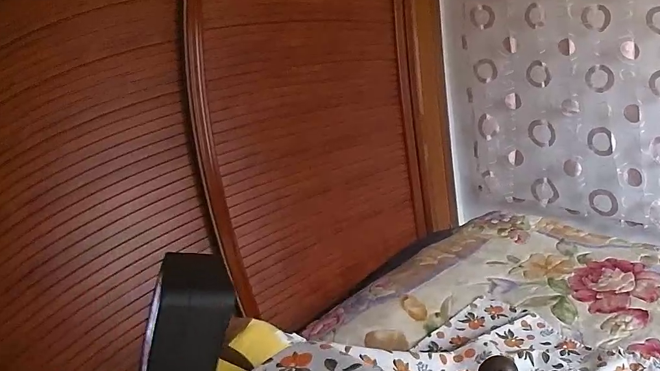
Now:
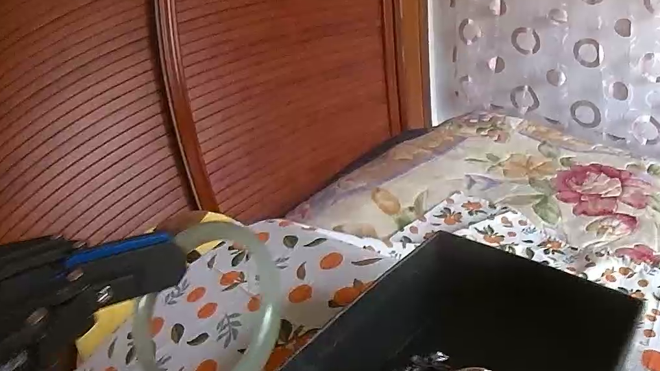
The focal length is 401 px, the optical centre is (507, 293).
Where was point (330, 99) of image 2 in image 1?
[359, 206]
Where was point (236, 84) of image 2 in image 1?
[270, 193]
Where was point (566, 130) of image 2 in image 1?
[585, 221]
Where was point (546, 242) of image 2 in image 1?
[562, 343]
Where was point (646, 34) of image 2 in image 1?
[654, 117]
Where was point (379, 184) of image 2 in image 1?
[407, 291]
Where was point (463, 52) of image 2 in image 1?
[483, 147]
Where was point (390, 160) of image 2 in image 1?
[416, 266]
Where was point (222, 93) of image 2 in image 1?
[258, 202]
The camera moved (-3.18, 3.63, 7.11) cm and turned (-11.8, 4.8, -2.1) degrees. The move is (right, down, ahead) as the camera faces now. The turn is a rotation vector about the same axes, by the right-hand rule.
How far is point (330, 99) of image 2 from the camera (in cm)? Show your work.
Same point in image 1: (359, 206)
Lens distortion: too large to triangulate
Depth by eye ≈ 92.3 cm
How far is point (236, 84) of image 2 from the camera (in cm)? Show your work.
Same point in image 1: (270, 193)
Lens distortion: too large to triangulate
Depth by eye ≈ 64.2 cm
